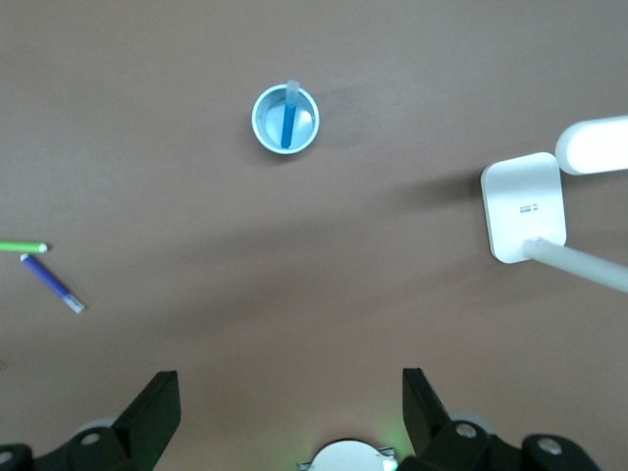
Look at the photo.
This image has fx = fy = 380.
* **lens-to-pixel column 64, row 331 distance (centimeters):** 68.2
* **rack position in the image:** no rack in view
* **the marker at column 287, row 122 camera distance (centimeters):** 54.7
